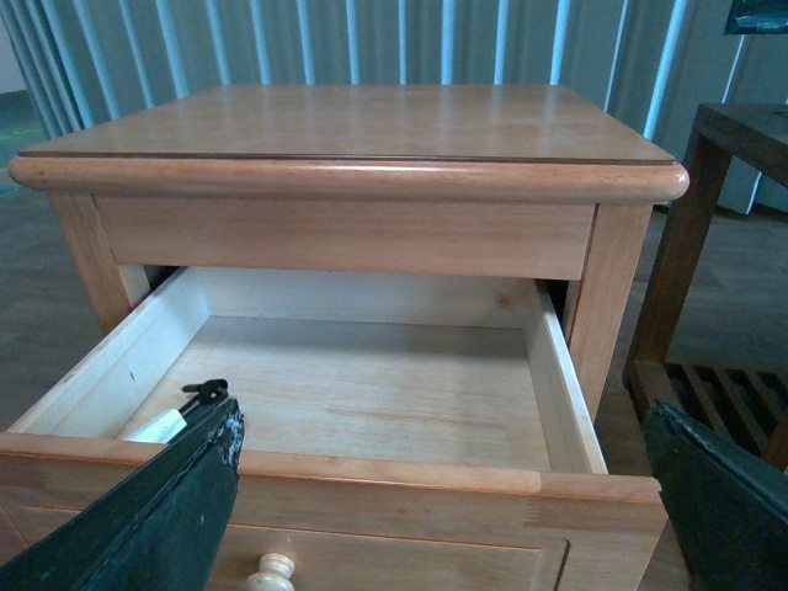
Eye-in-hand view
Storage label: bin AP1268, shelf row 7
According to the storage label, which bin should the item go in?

The item should go in bin AP1268.

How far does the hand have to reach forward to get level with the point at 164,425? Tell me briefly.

17.4 cm in the pointing direction.

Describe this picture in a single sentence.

A light wooden table with its drawer pulled open, holding a small white and black item, stands in front of a grey-blue curtain, with dark gripper fingers at the lower edges.

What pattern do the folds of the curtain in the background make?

Vertical stripes

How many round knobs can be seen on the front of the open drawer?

There is one round knob.

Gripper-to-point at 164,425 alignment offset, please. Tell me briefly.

Adjust 16.9 cm left and 17.5 cm down.

